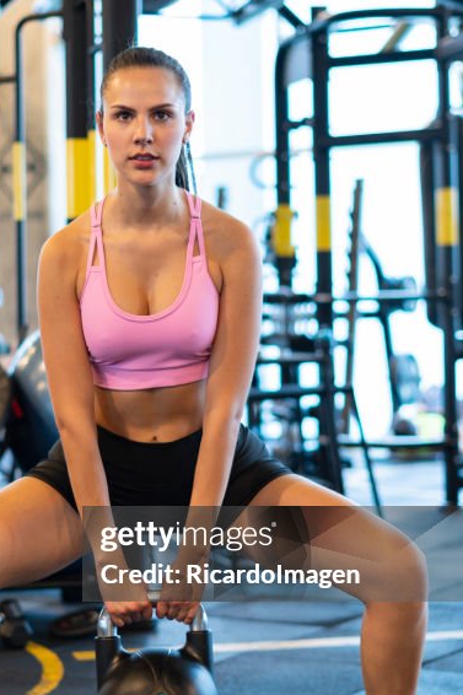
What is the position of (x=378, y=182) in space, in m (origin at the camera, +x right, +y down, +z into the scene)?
(0.84, -0.94, 7.98)

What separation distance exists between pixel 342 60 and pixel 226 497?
4.07 m

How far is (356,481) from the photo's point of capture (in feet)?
24.2

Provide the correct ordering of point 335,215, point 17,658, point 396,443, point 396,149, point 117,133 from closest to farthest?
point 117,133 → point 17,658 → point 396,443 → point 335,215 → point 396,149

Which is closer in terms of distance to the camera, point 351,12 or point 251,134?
point 351,12

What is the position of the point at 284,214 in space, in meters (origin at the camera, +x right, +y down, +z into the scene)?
(0.25, -0.63, 6.62)

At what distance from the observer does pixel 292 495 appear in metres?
2.16

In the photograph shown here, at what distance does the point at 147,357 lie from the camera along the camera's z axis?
2186 millimetres

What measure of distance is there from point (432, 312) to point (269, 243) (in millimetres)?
1448

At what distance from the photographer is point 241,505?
2205 millimetres

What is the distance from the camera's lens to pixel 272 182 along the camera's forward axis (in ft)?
27.3

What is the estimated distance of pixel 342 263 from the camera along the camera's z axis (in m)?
9.01

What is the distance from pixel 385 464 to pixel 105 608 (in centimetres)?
620

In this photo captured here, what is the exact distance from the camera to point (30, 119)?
364 inches

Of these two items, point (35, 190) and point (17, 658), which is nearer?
point (17, 658)

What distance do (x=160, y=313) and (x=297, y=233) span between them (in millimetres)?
5176

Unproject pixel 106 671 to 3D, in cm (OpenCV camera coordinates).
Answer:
(-18, 47, 202)

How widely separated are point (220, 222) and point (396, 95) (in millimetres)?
6245

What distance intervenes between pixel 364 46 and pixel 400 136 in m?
4.20

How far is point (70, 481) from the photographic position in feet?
7.13

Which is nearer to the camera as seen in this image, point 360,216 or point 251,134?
point 360,216

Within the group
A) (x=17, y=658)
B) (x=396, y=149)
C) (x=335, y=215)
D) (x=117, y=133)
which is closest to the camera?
(x=117, y=133)

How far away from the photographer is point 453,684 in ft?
10.5
